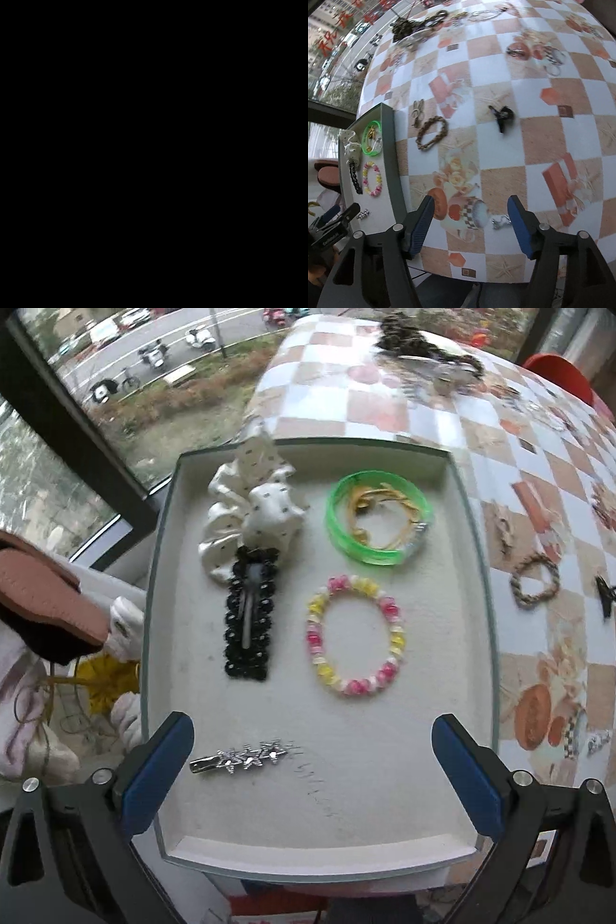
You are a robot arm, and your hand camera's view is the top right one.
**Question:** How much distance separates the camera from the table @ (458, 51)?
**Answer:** ~24.1 centimetres

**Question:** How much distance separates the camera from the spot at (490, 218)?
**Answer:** ~19.1 centimetres

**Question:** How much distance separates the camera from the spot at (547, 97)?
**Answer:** ~17.9 centimetres

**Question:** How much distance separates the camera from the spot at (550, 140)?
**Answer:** ~17.4 centimetres

